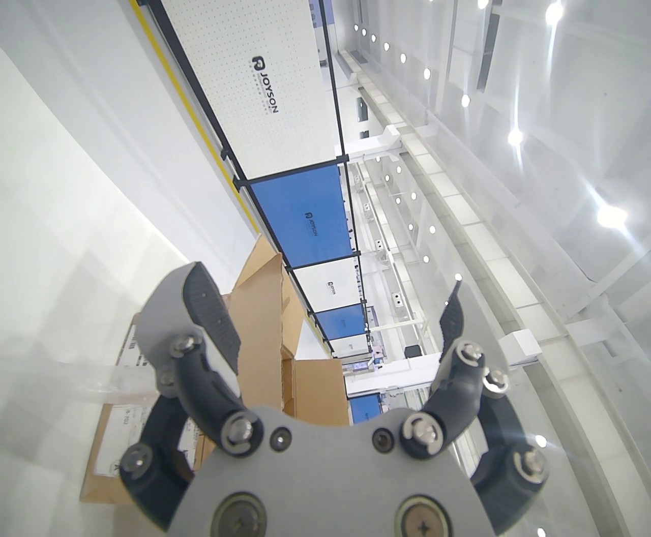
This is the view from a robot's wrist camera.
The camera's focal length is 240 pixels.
So which is further, the spot at pixel (x=168, y=140) or the spot at pixel (x=351, y=374)? -> spot at pixel (x=351, y=374)
Which is more close to camera, the spot at pixel (x=130, y=443) or the spot at pixel (x=525, y=293)? -> spot at pixel (x=130, y=443)
Tell me the distance between the camera and the spot at pixel (x=545, y=199). (Unit: meters) Roughly is fine. -> 4.0
What's farther from the viewpoint: the spot at pixel (x=402, y=357) or the spot at pixel (x=546, y=313)? -> spot at pixel (x=402, y=357)
Can you estimate how far the spot at pixel (x=545, y=199) is from the spot at pixel (x=130, y=443) in meters? Roughly is fine. -> 5.6
Tell me how far it is between the spot at pixel (x=351, y=374) and the spot at pixel (x=546, y=313). (Unit: meters) Roughly is fine. -> 4.5
